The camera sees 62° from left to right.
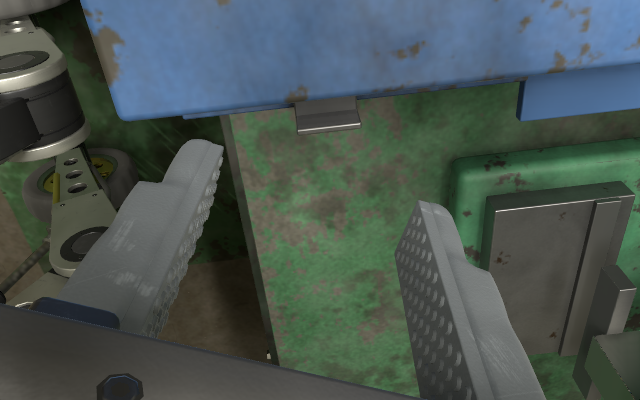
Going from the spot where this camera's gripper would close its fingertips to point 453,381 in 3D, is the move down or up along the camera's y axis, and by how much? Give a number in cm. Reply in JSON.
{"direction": "down", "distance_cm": 3.3}

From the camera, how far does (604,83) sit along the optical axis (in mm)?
226

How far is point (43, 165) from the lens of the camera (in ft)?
3.428

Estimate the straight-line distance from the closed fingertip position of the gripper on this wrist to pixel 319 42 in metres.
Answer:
0.067

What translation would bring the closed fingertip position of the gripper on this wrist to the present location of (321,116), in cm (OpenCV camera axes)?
(0.2, -3.5, 6.3)

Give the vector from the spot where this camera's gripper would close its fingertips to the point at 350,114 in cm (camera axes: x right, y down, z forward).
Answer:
(1.4, -3.5, 6.2)

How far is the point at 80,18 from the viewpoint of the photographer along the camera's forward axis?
3.149 feet

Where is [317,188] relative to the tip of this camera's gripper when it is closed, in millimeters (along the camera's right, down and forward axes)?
(0, -9, 254)

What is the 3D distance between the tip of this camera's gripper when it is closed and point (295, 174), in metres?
0.247

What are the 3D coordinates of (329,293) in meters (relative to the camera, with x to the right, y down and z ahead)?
(0.008, 0.083, 0.468)

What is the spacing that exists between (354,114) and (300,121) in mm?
22

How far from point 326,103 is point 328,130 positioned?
0.014 metres

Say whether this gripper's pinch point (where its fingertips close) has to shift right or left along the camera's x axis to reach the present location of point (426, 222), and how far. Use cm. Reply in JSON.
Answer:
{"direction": "right", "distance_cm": 3.0}

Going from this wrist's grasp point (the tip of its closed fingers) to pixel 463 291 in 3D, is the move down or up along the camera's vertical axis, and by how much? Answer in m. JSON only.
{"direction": "down", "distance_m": 0.019}

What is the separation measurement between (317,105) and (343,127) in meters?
0.017

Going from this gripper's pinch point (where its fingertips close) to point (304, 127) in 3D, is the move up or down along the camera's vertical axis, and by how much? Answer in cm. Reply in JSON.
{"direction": "up", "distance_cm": 2.9}

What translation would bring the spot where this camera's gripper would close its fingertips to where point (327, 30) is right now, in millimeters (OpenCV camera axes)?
(5, -60, 34)

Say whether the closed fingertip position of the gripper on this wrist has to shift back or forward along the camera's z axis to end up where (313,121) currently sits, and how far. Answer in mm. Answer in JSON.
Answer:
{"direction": "forward", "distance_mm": 60}

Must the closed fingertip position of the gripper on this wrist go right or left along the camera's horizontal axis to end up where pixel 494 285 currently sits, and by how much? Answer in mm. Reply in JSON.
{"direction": "right", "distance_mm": 42}

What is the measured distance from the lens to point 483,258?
0.407 meters
